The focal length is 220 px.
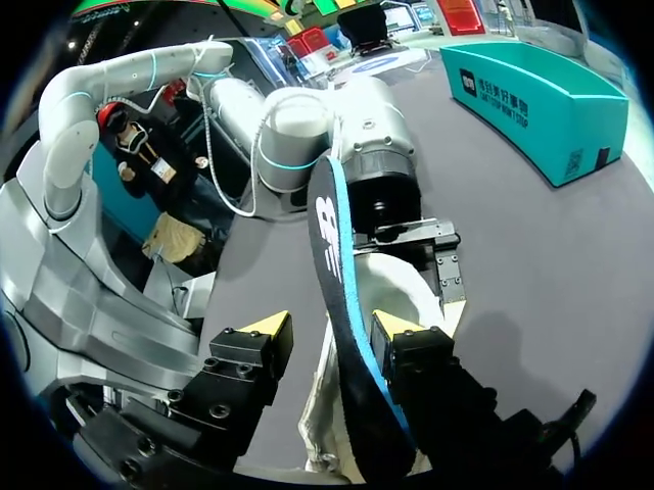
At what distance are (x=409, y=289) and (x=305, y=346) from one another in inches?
6.41

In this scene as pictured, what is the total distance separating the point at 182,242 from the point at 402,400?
7.145 feet

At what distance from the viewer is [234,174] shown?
201.0 centimetres

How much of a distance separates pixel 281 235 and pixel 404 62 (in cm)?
517.8

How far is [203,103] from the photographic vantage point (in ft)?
1.256

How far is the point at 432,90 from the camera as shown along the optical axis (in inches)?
18.47

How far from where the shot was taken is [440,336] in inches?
2.99

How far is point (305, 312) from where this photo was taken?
261mm

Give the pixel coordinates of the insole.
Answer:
(342,307)

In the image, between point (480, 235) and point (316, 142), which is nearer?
point (480, 235)

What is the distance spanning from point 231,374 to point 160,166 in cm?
154.7

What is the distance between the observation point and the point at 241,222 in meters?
0.478

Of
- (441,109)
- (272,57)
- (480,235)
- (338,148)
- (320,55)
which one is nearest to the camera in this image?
(480,235)

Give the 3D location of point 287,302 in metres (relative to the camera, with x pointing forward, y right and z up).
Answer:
(0.283, -0.060, -0.092)

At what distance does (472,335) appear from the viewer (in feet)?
0.513

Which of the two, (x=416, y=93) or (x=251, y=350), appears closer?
(x=251, y=350)

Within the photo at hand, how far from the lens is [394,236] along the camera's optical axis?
0.188 m

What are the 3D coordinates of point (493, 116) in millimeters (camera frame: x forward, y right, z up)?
(270, 297, 218)
